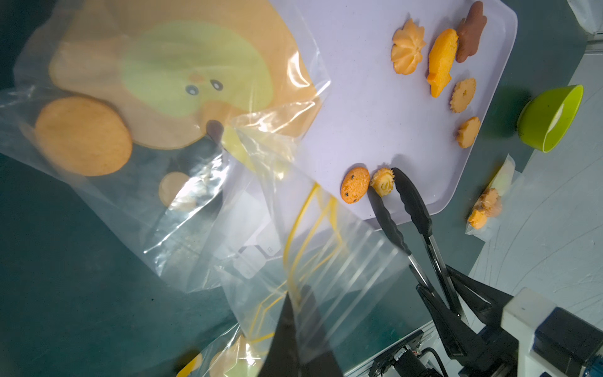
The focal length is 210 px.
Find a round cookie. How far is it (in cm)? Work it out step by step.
Location: (84, 135)
Endpoints: (69, 172), (98, 101)
Apparent size = sqrt((98 - 69)^2 + (172 - 101)^2) = 77 px
Physical size ≈ 4.5 cm
Depth = focal length * physical size / apparent size = 210 * 4.5 / 77 = 12.3 cm
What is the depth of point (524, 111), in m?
0.393
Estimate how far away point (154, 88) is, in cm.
12.9
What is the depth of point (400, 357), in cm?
56.3
